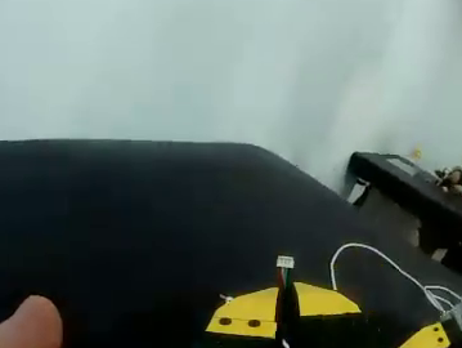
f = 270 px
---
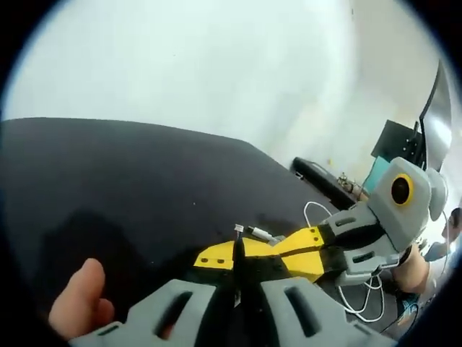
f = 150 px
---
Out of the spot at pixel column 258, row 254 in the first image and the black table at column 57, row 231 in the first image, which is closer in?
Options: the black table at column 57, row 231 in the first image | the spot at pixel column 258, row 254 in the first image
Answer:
the black table at column 57, row 231 in the first image
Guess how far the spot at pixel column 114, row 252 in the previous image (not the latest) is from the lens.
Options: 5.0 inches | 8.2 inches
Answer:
8.2 inches
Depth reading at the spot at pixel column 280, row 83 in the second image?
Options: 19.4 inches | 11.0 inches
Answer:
19.4 inches
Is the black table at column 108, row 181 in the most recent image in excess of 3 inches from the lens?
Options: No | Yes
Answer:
Yes
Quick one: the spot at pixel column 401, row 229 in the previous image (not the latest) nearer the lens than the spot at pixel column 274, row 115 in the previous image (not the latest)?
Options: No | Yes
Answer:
No
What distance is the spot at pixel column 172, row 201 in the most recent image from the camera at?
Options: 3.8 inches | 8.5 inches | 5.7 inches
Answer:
5.7 inches
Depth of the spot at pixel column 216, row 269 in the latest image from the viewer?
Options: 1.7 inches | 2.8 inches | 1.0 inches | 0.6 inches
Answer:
2.8 inches
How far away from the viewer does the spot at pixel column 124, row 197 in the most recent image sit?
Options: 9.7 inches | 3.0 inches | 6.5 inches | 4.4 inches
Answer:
4.4 inches
